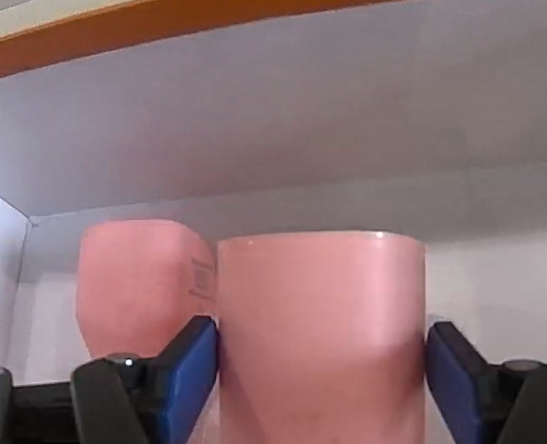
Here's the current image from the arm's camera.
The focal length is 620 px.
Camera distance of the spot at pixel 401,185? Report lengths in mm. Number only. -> 234
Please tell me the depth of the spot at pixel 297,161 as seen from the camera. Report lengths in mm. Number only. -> 228
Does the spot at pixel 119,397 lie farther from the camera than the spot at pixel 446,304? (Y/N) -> N
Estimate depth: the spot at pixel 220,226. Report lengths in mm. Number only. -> 247
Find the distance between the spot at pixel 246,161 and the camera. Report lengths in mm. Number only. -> 230
